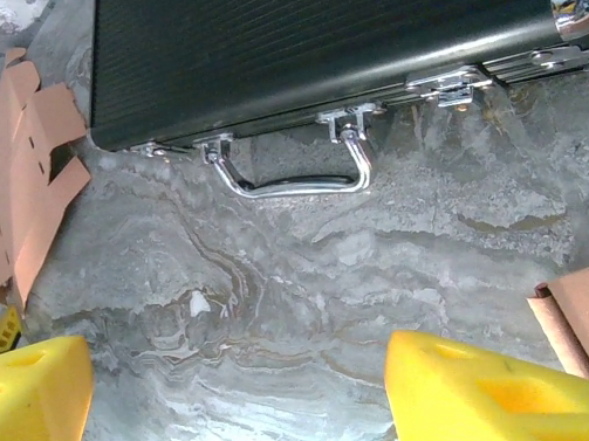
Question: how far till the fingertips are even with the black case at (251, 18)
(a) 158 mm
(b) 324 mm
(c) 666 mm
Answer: (a)

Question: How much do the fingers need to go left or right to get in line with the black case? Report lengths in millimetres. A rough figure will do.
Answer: 8 mm right

